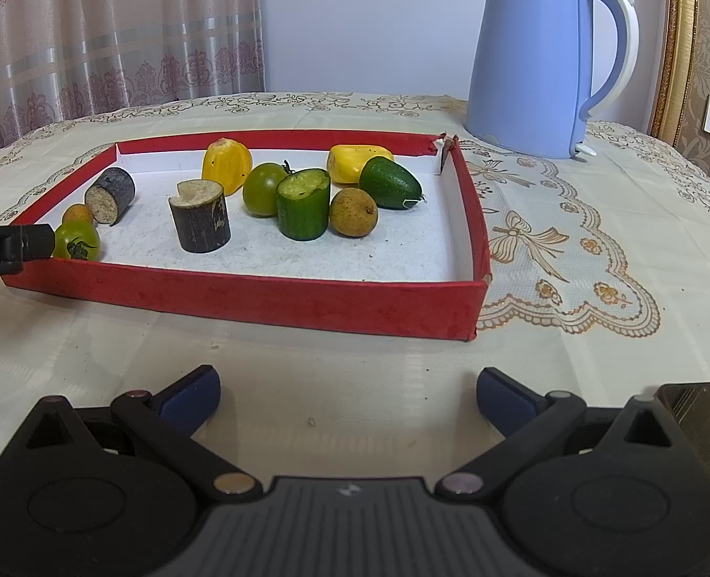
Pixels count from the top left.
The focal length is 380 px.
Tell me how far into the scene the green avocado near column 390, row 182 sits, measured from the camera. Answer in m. Around 0.242 metres
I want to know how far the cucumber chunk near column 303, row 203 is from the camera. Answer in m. Around 0.215 metres
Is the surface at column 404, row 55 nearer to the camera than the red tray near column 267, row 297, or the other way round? The red tray near column 267, row 297
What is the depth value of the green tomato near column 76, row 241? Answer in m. Around 0.188 metres
